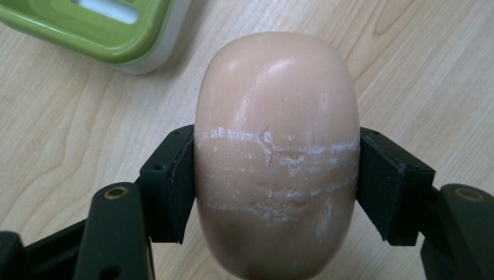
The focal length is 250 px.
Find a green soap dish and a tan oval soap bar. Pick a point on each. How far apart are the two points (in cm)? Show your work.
Green soap dish: at (120, 32), depth: about 14.7 cm
Tan oval soap bar: at (276, 139), depth: about 6.7 cm
Difference in the image plane: about 10.4 cm
Depth difference = 14.7 - 6.7 = 8.0 cm
Distance = sqrt(difference in the image plane^2 + depth difference^2) = sqrt(10.4^2 + 8.0^2) = 13.1 cm
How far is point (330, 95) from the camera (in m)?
0.071
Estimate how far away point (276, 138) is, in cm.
6.7
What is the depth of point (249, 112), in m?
0.068
